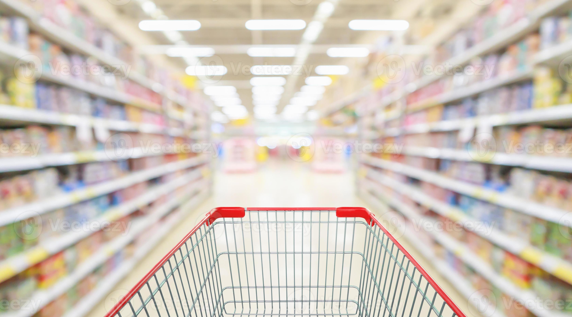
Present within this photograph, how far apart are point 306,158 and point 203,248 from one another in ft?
40.0

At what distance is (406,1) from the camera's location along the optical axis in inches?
217

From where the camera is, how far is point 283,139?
15045mm

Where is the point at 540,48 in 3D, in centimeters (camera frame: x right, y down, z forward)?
(147, -64, 150)

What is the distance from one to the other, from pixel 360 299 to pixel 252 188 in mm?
5225

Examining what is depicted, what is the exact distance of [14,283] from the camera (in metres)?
1.43

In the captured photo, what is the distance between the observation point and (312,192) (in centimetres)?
603

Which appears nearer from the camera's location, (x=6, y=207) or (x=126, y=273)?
(x=6, y=207)

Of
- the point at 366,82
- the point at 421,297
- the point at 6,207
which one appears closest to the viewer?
the point at 6,207

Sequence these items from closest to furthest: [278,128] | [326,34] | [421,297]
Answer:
[421,297]
[326,34]
[278,128]

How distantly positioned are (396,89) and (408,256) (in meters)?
3.54

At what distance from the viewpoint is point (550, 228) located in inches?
56.5

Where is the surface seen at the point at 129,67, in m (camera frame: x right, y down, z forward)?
(-1.62, -0.94, 2.67)

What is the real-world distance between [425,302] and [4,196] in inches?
111

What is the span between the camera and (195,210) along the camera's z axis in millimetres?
4599

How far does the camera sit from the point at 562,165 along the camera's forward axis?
1296 mm

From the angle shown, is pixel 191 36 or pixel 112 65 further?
pixel 191 36

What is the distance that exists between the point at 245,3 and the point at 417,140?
4.98 m

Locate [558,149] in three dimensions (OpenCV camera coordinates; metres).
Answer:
(1.45, -0.05, 1.38)

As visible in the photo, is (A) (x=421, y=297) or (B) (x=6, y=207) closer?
(B) (x=6, y=207)

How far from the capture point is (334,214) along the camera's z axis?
11.5 ft

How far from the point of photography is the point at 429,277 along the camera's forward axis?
750 millimetres

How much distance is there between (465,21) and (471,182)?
143cm
